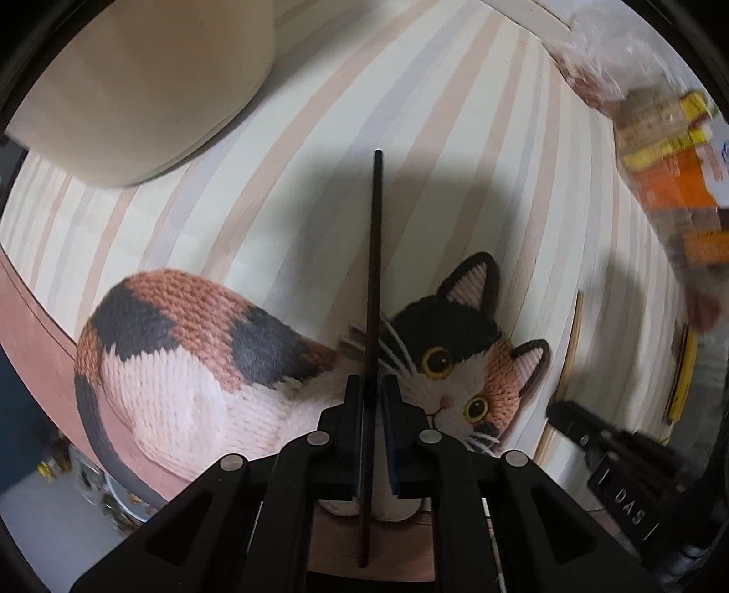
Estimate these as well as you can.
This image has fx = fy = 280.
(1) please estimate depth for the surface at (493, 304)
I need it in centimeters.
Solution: 13.1 centimeters.
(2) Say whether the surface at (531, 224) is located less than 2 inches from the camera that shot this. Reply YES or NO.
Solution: NO.
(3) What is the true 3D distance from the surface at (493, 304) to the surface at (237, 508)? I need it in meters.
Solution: 0.136 meters.
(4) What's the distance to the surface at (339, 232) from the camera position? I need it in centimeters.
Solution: 11.6 centimeters.
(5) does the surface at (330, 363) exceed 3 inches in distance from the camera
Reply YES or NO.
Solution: YES.
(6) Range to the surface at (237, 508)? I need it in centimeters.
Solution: 4.8 centimeters.
